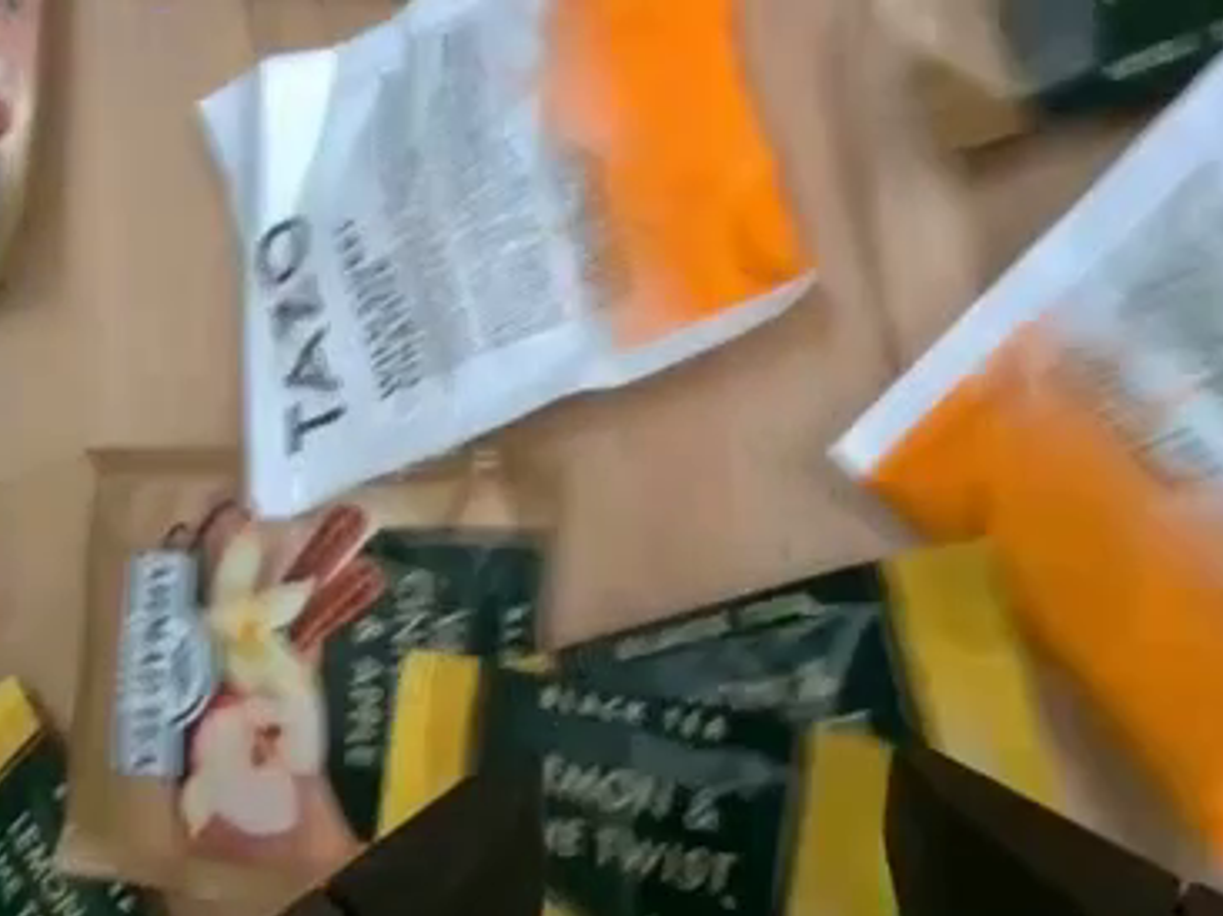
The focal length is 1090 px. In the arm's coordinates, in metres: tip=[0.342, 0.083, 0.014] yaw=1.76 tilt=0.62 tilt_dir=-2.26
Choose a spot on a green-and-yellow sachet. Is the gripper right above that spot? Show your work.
Green-and-yellow sachet: pixel (693, 904)
Spot straight below the gripper: (781, 782)
Offset right in the image ≈ -0.010 m
Offset up in the image ≈ -0.014 m
Image right, in the arm's axes = (cos(yaw), sin(yaw)) = (cos(1.76), sin(1.76)) = (-0.188, 0.982)
Image up, in the arm's axes = (-sin(yaw), cos(yaw)) = (-0.982, -0.188)
Move = offset right × image right + offset up × image up = -0.010 × (-0.188, 0.982) + (-0.014) × (-0.982, -0.188) = (0.016, -0.007) m
Target = tip + move = (0.342, 0.083) + (0.016, -0.007) = (0.358, 0.076) m
Distance to move = √(0.016² + (-0.007)²) = 0.017 m
Lined up (within 0.02 m)? 0.017 < 0.02, so yes
